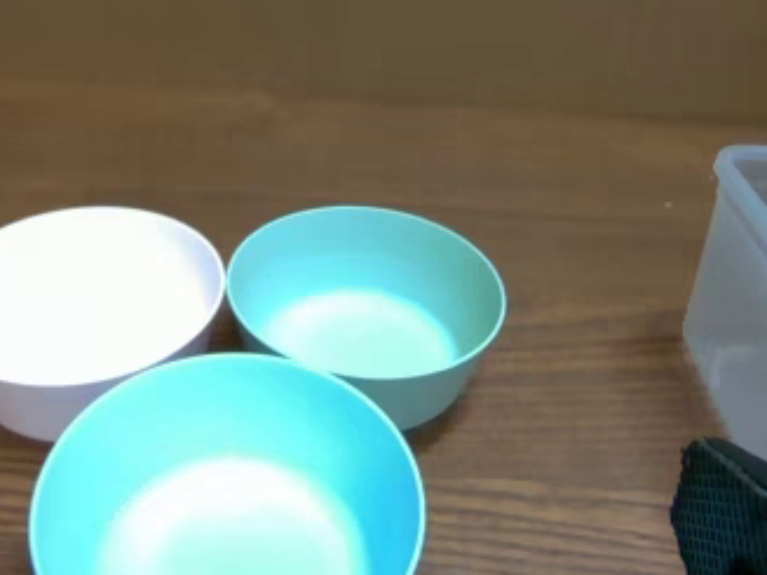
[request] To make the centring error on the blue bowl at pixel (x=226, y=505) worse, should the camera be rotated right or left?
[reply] right
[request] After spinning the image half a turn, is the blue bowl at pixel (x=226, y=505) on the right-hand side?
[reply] yes
